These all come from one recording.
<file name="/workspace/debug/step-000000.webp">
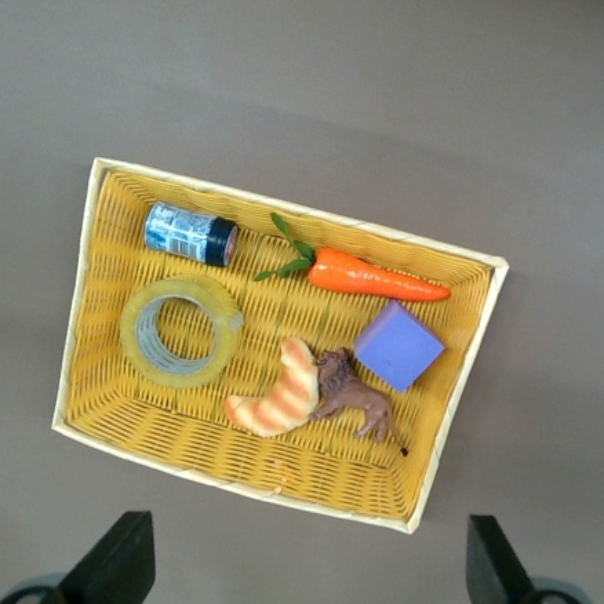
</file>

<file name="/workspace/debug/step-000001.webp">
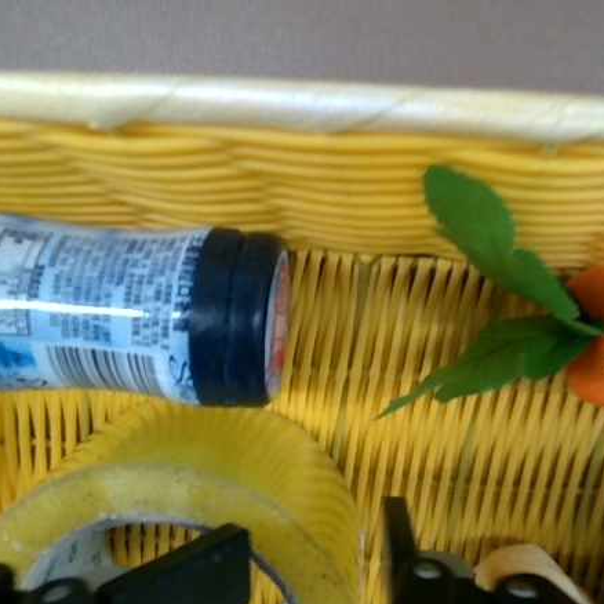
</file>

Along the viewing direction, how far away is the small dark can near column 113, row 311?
Its depth is about 12.8 cm.
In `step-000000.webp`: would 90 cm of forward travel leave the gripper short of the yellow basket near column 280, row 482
Nope
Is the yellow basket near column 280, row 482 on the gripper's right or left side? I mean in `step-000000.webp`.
Left.
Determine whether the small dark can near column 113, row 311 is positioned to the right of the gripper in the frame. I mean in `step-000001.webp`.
Nope
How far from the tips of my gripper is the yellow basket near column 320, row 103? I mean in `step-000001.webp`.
Close to 12.1 cm.
